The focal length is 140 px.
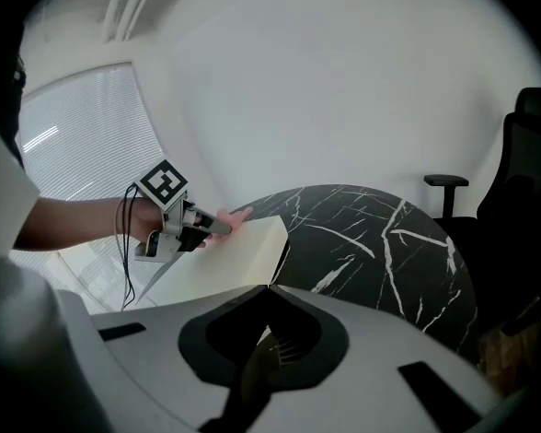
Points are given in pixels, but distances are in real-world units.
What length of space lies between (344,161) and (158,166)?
742 mm

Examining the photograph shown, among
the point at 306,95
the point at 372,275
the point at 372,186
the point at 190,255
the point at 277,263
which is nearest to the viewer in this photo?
the point at 372,275

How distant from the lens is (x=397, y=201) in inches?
10.21

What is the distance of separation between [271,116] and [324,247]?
76.5 cm

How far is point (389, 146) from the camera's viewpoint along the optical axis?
478 mm

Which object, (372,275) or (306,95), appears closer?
(372,275)

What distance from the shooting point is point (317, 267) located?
216mm

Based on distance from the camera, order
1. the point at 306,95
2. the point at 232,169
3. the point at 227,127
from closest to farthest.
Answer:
1. the point at 306,95
2. the point at 227,127
3. the point at 232,169

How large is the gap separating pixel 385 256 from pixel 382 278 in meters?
0.042

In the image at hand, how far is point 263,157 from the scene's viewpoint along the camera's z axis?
2.849 ft

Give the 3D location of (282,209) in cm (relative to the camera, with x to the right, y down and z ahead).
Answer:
(4.2, -2.3, 46.6)

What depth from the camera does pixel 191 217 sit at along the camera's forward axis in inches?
8.54

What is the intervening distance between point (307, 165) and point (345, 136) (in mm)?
251

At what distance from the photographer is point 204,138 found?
1.024 metres

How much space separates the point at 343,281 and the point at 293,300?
0.140 m

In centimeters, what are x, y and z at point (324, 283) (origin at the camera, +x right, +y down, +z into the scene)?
(8.0, 9.9, 18.7)

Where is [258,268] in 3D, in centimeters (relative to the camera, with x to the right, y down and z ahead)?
(-1.8, 7.7, 19.7)

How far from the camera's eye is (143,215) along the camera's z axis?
0.162 metres

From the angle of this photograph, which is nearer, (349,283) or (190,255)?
(349,283)

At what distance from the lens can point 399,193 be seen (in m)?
0.550

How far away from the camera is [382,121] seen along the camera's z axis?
1.450 ft

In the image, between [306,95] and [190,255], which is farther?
[306,95]

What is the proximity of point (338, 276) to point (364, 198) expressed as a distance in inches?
9.75
